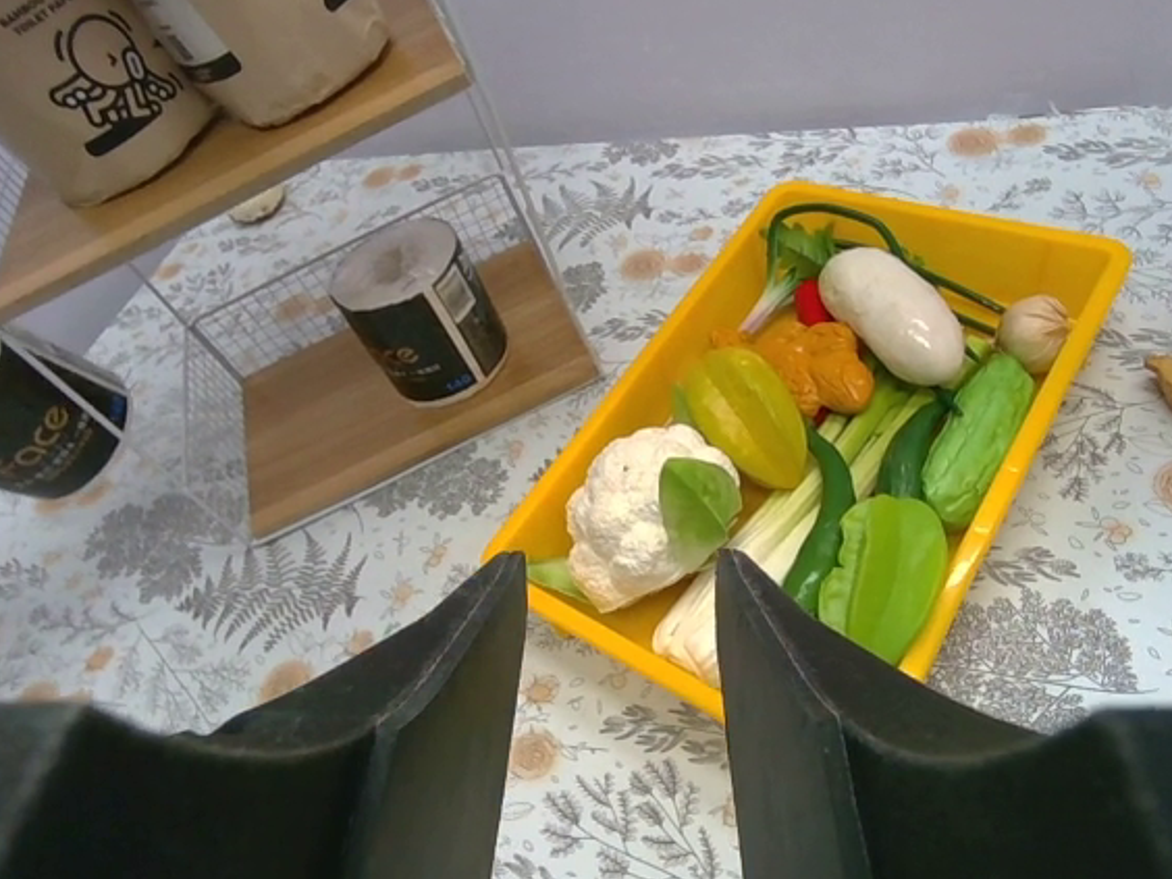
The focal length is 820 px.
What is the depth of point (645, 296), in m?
0.668
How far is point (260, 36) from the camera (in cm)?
41.3
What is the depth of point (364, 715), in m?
0.074
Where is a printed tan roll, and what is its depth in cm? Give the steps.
Position in the image: (273, 34)
Opposite edges: (163, 41), (387, 41)
Span in the image = 387 - 163 = 224 px
True span: about 11.4 cm
Depth = focal length * true span / span in the image = 820 * 11.4 / 224 = 41.7 cm
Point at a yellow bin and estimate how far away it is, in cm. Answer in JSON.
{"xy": [1006, 258], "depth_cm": 53.0}
